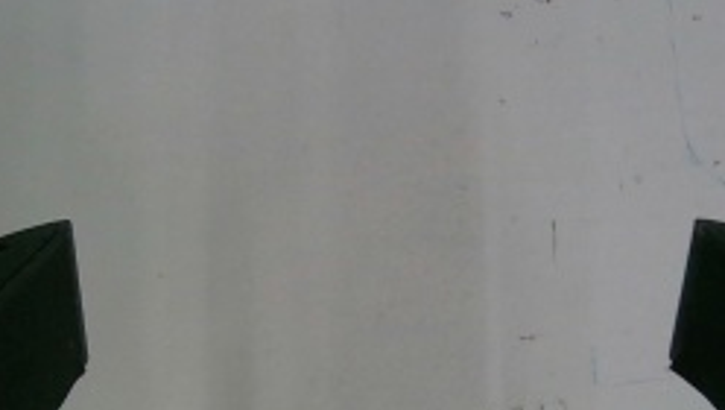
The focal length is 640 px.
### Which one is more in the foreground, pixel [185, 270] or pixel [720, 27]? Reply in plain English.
Between pixel [185, 270] and pixel [720, 27], the one that comes first in depth is pixel [185, 270].

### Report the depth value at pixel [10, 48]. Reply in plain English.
Looking through the camera, pixel [10, 48] is about 20.8 cm away.

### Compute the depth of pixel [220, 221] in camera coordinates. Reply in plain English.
The z-distance from the camera to pixel [220, 221] is 22.2 cm.

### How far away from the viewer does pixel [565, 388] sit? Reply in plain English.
In this image, the depth of pixel [565, 388] is roughly 25.0 cm.

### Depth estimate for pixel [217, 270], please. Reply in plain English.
Pixel [217, 270] has a depth from the camera of 22.0 cm.

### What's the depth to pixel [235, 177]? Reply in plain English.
From where the picture was taken, pixel [235, 177] is about 22.4 cm away.

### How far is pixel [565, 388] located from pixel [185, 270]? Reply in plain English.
The vector from pixel [565, 388] to pixel [185, 270] has a length of 15.1 cm.

